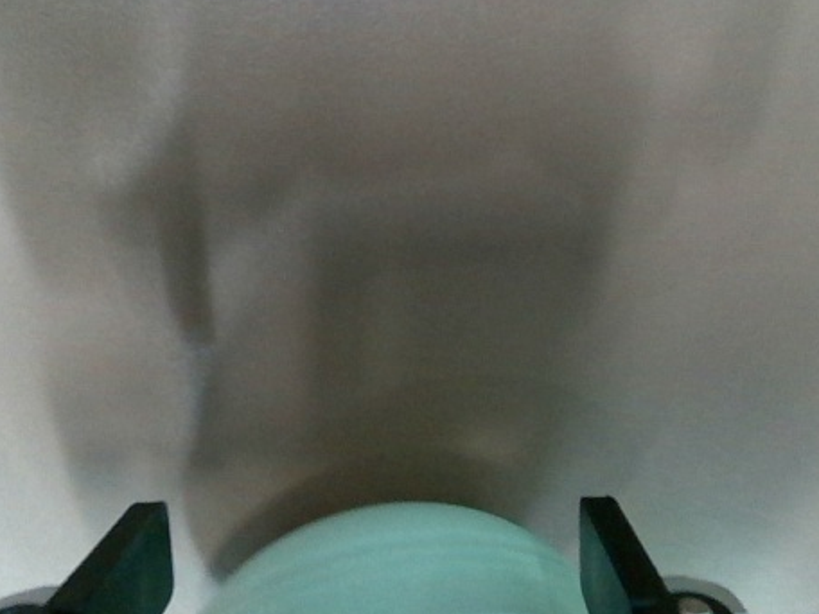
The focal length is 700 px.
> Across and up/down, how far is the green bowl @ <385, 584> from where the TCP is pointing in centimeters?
Right 0.2 cm; down 1.0 cm.
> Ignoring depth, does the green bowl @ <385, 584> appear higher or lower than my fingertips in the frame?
Lower.
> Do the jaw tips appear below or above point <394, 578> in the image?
Above.
